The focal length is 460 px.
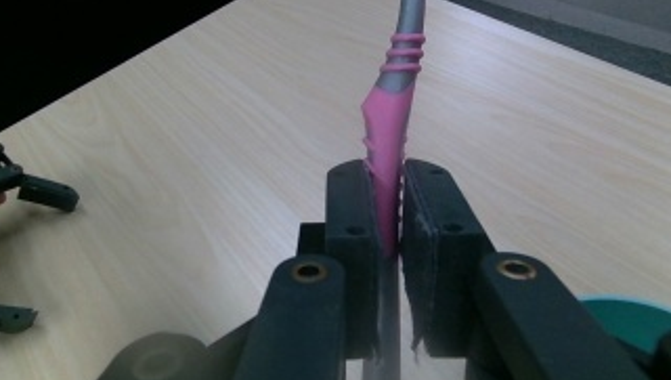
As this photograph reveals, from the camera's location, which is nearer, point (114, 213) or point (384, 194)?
point (384, 194)

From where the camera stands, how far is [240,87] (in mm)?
433

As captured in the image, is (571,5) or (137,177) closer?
(137,177)

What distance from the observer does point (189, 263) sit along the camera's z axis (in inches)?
12.62

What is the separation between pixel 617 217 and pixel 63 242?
1.297ft

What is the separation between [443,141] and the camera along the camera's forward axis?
0.351 m

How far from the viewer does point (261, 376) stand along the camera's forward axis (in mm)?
52

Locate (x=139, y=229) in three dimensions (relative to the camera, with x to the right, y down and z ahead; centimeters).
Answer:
(-14.8, 3.0, 34.7)

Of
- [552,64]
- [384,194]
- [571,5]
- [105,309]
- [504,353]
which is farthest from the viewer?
[571,5]

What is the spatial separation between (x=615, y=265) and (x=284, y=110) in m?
0.276

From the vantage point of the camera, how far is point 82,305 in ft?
1.034

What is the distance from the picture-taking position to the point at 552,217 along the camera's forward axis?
29.7cm

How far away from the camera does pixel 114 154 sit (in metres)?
0.403

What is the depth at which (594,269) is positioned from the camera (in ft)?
0.892

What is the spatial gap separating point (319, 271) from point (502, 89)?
0.350m

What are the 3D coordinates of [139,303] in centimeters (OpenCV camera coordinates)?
(-13.1, 7.5, 30.9)

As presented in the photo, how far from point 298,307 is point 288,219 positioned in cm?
26.9

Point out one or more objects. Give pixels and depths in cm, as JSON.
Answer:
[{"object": "toothbrush", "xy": [393, 118], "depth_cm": 9.4}]
